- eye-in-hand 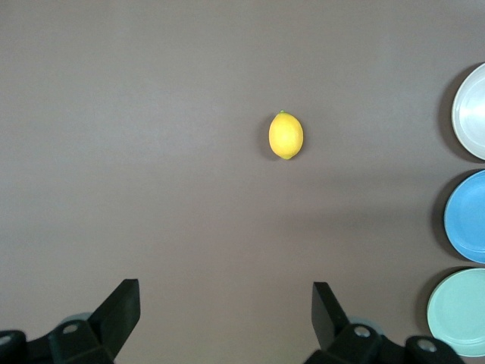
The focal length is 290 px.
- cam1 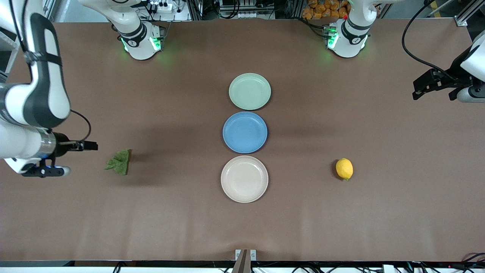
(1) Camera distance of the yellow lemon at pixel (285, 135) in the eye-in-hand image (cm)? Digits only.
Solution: 55.2
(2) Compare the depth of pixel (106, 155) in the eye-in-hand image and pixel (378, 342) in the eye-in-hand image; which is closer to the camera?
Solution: pixel (378, 342) in the eye-in-hand image
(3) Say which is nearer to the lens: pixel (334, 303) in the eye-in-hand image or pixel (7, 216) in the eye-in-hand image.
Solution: pixel (334, 303) in the eye-in-hand image
